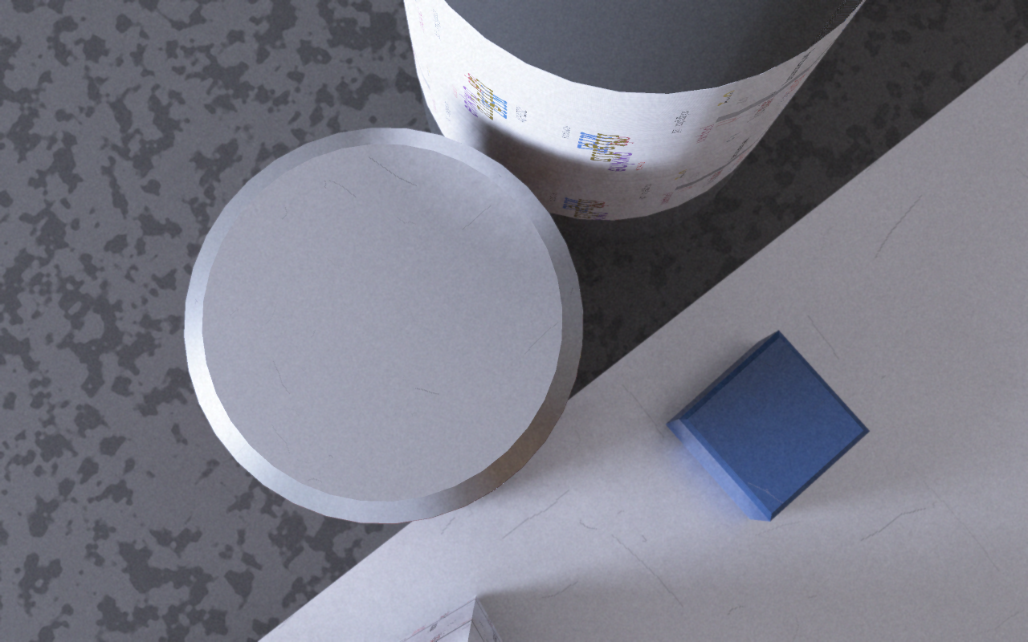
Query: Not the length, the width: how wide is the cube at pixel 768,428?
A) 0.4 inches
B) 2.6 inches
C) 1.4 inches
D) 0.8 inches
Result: C)
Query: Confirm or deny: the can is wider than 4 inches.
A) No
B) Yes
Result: A)
